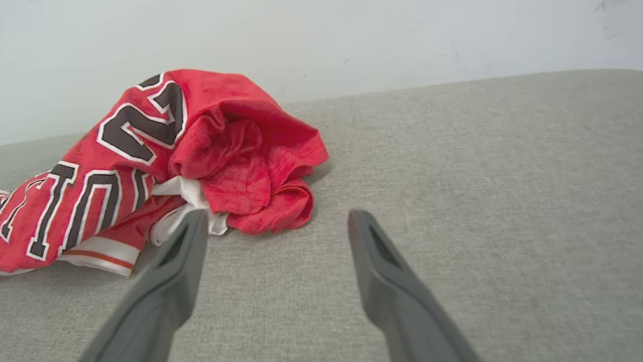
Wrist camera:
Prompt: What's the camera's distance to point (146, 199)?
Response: approximately 21.6 centimeters

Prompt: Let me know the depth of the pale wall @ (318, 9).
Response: approximately 53.3 centimeters

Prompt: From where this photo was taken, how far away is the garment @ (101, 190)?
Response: approximately 18.8 centimeters

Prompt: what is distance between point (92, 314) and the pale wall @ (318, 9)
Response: approximately 49.4 centimeters

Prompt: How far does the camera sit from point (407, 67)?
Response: approximately 58.6 centimeters

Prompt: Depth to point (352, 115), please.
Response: approximately 37.2 centimeters

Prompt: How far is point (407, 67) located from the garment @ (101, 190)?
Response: approximately 50.9 centimeters

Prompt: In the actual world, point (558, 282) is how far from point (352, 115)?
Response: approximately 23.2 centimeters

